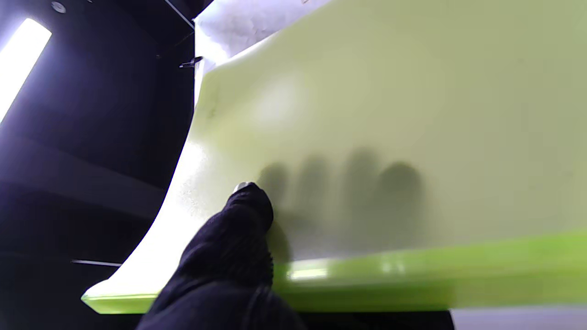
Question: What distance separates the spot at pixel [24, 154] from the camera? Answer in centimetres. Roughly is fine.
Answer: Approximately 155 centimetres.

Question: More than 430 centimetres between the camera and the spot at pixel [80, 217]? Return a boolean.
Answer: false

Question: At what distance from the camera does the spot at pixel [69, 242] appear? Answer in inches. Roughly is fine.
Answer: Looks like 68 inches.

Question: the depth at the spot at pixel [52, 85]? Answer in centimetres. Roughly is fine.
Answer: About 188 centimetres.

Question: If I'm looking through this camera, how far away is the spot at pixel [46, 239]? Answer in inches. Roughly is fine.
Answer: Roughly 63 inches.

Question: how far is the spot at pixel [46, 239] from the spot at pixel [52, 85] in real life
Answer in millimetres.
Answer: I'd say 1159 millimetres.

